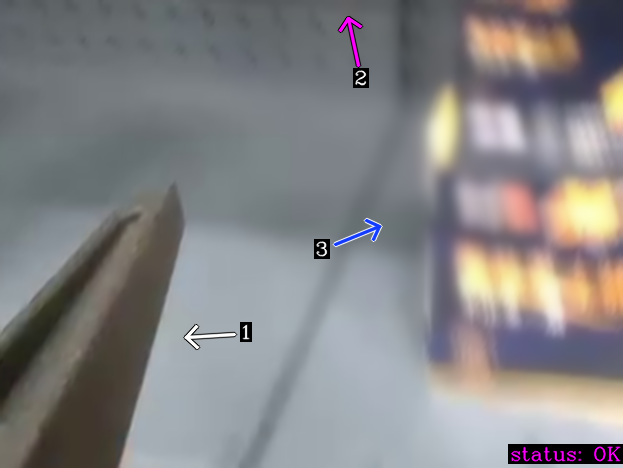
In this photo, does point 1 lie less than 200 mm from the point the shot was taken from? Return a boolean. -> False
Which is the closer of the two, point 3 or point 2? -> Point 3.
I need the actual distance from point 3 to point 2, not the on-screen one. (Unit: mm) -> Roughly 148 mm.
